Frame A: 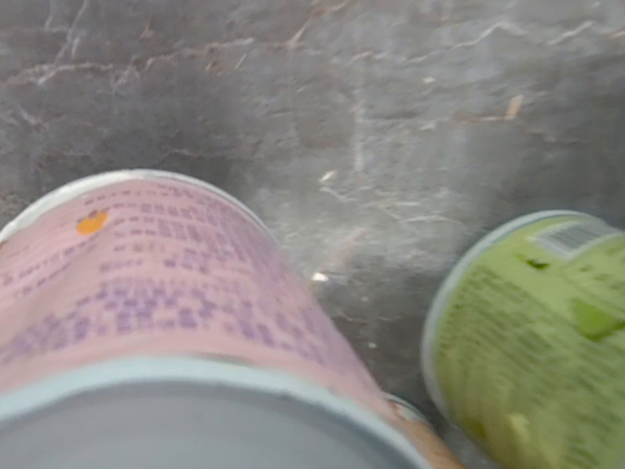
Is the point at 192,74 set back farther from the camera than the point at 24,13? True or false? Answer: True
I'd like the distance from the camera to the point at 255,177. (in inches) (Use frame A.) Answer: Roughly 5.6 in
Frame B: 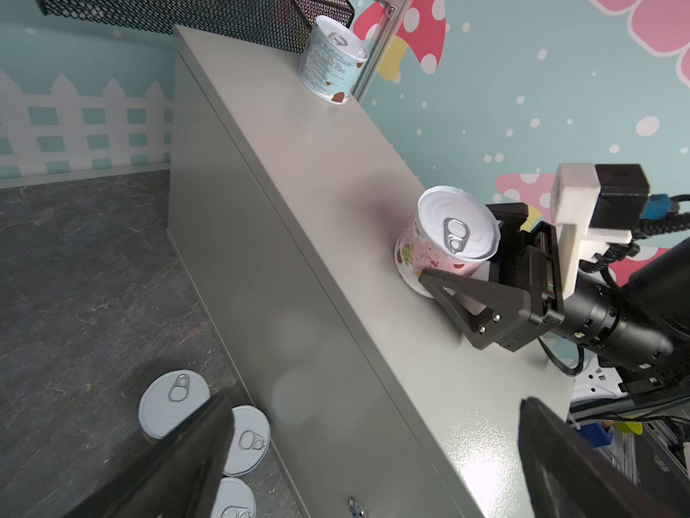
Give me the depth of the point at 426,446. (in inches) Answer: Roughly 8.1 in
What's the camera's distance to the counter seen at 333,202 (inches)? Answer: Roughly 11.0 in
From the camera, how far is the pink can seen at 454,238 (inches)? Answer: Roughly 8.8 in
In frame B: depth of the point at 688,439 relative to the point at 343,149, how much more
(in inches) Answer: Roughly 24.7 in
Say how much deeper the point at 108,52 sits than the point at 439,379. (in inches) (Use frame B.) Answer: Roughly 9.9 in
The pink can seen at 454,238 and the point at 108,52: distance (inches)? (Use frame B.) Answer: Roughly 23.2 in
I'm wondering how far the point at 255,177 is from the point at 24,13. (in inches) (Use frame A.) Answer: Roughly 2.8 in
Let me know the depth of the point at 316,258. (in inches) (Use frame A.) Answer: Roughly 6.2 in
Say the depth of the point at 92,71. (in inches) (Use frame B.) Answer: Roughly 19.0 in
